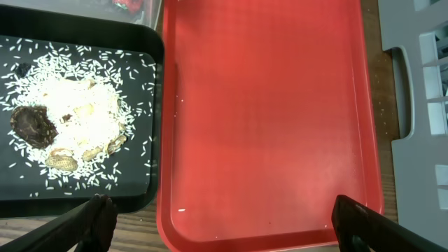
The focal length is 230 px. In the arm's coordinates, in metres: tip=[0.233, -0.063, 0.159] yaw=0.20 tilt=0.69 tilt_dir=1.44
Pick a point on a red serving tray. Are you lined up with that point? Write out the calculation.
Red serving tray: at (266, 105)
Where the gripper would land if lowered vertically: (184, 184)
Error right in the image ~ 0.103 m
Error up in the image ~ 0.100 m
Image right, in the arm's axes = (cos(yaw), sin(yaw)) = (cos(0.20), sin(0.20)) = (0.980, 0.199)
Image up, in the arm's axes = (-sin(yaw), cos(yaw)) = (-0.199, 0.980)
Move = error right * image right + error up * image up = 0.103 * (0.980, 0.199) + 0.100 * (-0.199, 0.980) = (0.081, 0.118) m
Target = tip + move = (0.233, -0.063) + (0.081, 0.118) = (0.314, 0.055) m
Length of the move = sqrt(0.081**2 + 0.118**2) = 0.143 m
Lined up (within 0.02 m)? 0.143 >= 0.02, so no
